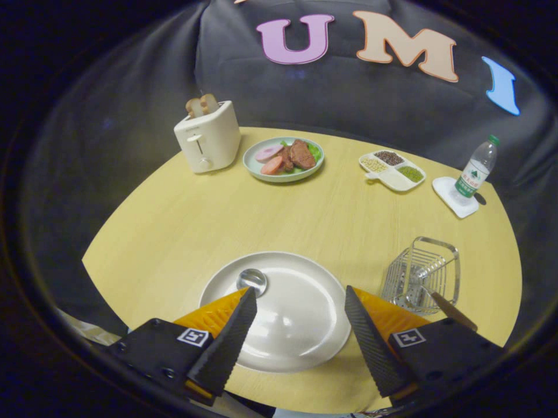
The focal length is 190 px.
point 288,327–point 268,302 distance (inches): 2.0
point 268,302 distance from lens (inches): 9.4
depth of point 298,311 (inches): 8.8
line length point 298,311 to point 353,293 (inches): 5.3
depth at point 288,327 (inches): 8.2
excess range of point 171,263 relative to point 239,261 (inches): 1.6
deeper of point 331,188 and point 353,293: point 331,188
